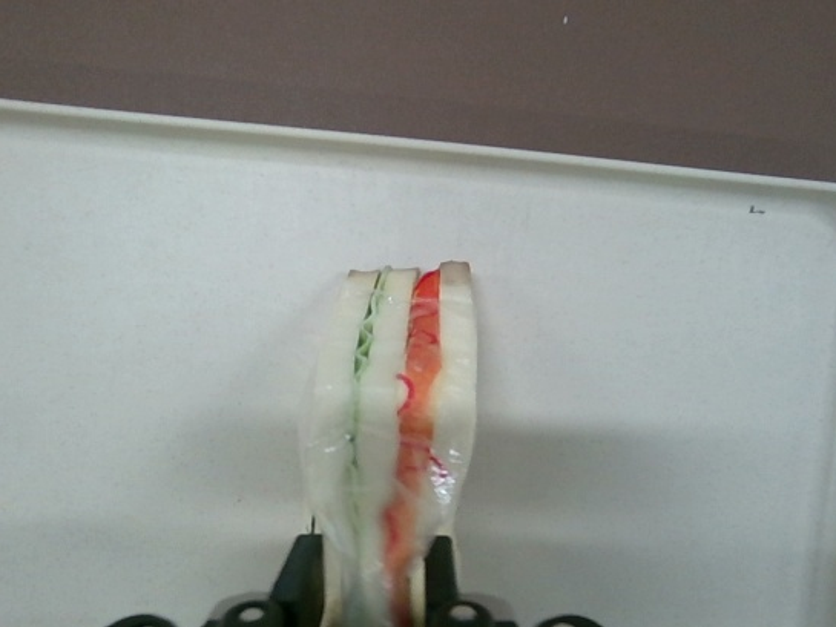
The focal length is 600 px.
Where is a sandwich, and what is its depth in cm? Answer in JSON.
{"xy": [393, 414], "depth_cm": 15.0}
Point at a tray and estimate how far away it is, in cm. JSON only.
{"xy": [109, 339], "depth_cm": 21.7}
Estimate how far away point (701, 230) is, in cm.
23.0
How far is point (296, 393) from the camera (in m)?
0.223
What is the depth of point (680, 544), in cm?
23.7
